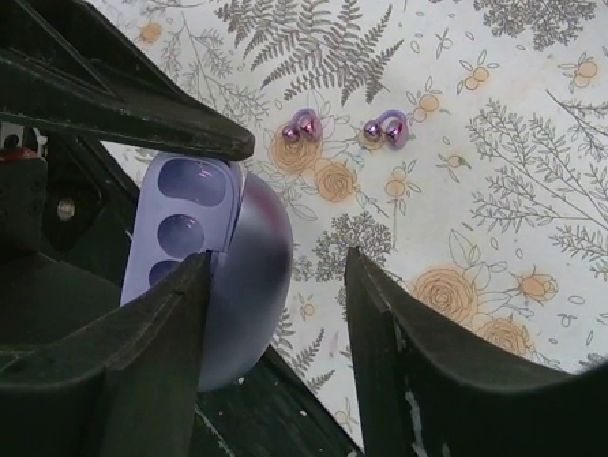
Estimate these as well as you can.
Which has the lower depth value, point <387, 195> or point <146, 284>? Answer: point <146, 284>
How far off is point <241, 33> from whoever took this picture, in cm? Digits only. Answer: 41.1
Hey, which is nearer the camera, point <258, 57> or point <62, 113>? Answer: point <62, 113>
please estimate depth for point <387, 292>
(Unit: cm) Digits only. Answer: 11.1
what depth is point <72, 173> at
(Unit: cm) Digits only. Answer: 46.1
Measure point <241, 33> to point <62, 113>, straight line. (Unit: cm) Digits only. Answer: 31.4
Calculate the distance from point <258, 57> to point <387, 292>. (Unit: cm) Digits only. Answer: 33.1
